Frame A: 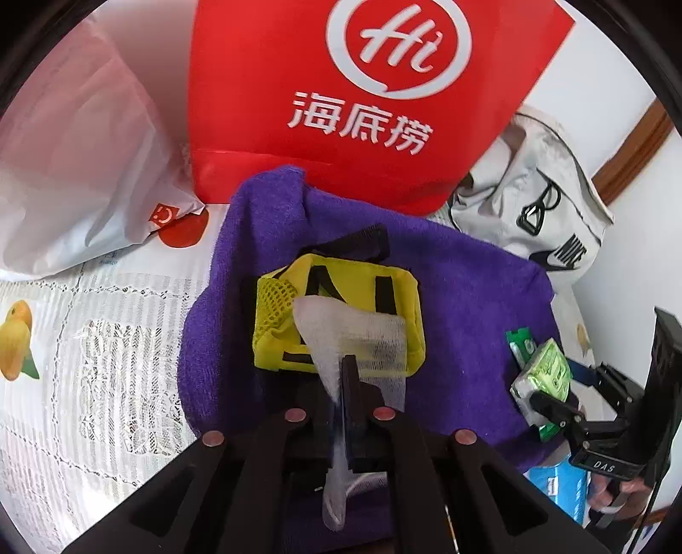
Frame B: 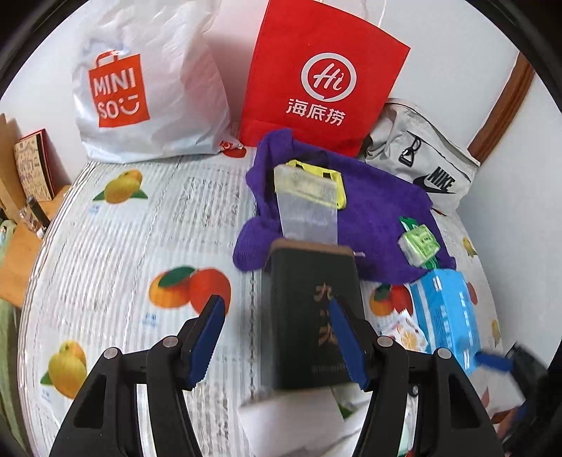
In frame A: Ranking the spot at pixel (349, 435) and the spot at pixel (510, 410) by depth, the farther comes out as the spot at pixel (510, 410).
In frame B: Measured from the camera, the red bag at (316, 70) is two hundred thirty-two millimetres away.
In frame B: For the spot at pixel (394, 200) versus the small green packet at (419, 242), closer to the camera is the small green packet at (419, 242).
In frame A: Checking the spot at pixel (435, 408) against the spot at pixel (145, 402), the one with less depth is the spot at pixel (145, 402).
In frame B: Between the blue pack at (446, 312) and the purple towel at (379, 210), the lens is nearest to the blue pack.
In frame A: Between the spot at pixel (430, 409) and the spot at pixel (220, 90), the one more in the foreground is the spot at pixel (220, 90).
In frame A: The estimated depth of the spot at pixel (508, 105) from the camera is one hundred twenty-two millimetres.
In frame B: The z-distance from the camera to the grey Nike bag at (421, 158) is three hundred thirty-three millimetres.
